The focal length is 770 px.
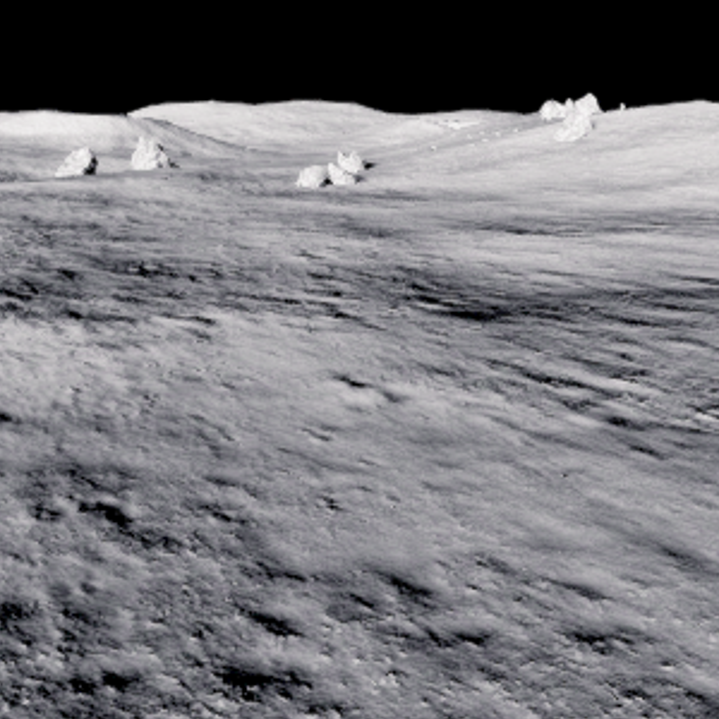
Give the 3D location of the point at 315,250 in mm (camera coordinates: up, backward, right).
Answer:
(5807, -40881, -2574)

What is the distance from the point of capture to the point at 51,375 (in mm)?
17947

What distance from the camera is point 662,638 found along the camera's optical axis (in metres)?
9.68

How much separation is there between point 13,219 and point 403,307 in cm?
3499

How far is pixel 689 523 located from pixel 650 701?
4716mm

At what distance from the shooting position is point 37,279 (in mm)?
30115

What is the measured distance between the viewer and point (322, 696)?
317 inches

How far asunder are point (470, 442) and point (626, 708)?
733 centimetres

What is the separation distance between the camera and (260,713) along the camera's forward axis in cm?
772

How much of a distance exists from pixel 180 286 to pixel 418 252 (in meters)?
15.2

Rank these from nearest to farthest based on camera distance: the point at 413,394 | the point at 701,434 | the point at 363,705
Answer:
the point at 363,705 < the point at 701,434 < the point at 413,394

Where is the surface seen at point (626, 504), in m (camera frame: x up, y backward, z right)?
(-2.35, -13.22, 4.22)

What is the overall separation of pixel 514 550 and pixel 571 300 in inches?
797

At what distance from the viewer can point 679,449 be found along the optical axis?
15813 millimetres

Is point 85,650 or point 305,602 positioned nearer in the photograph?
point 85,650

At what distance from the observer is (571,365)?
21.3 meters

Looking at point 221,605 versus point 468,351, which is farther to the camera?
point 468,351

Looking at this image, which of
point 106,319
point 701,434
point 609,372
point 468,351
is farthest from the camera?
point 106,319

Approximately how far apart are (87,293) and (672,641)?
23.5m

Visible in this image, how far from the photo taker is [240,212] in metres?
58.4

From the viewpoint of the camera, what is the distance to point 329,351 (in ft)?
70.4

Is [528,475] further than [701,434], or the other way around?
[701,434]

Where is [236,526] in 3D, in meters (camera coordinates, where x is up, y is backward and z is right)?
(-2.51, -11.42, -1.91)
